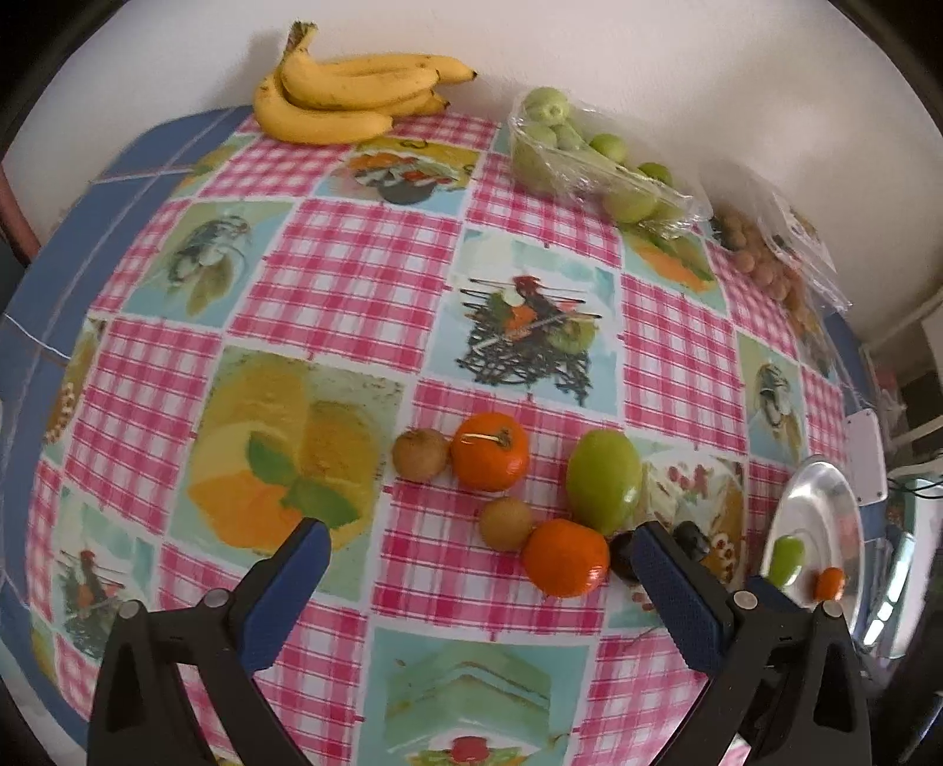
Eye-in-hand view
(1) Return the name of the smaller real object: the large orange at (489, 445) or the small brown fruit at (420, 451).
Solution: the small brown fruit
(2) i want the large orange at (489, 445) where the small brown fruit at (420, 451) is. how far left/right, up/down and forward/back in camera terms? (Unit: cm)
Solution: 3.0 cm left, 0.3 cm down and 0.2 cm forward
